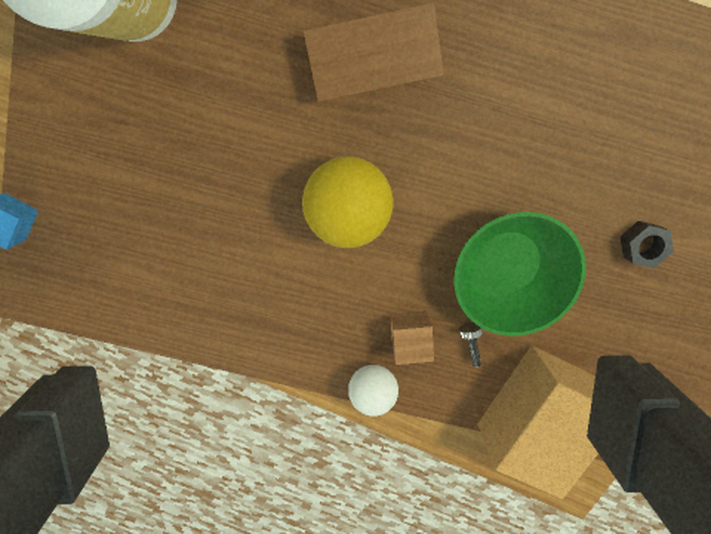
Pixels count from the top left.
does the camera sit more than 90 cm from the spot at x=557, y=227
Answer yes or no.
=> No.
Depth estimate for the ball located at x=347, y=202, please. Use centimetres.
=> Roughly 37.0 cm.
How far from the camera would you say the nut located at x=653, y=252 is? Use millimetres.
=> Depth: 447 mm.
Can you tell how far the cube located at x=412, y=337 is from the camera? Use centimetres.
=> 44.3 cm from the camera.
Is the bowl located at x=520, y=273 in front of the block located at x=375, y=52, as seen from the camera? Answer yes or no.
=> No.
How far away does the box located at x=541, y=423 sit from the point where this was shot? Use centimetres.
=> The depth is 43.3 cm.
